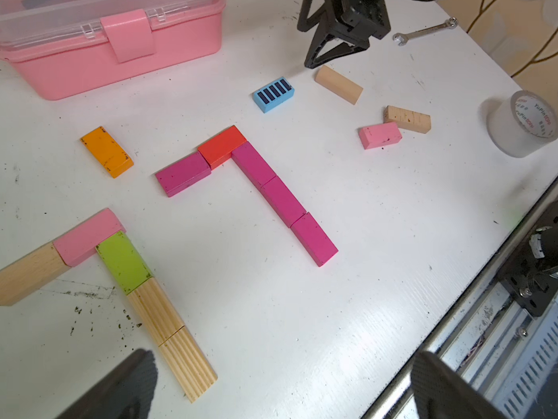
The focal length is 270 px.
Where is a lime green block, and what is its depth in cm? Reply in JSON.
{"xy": [128, 269], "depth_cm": 27.6}
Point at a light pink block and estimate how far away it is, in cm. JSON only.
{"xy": [76, 244], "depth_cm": 27.6}
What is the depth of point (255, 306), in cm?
29.9
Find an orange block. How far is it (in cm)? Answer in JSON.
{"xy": [110, 154], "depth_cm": 31.2}
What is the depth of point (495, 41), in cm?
56.4
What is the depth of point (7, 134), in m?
0.312
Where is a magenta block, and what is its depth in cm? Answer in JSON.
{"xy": [179, 176], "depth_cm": 32.0}
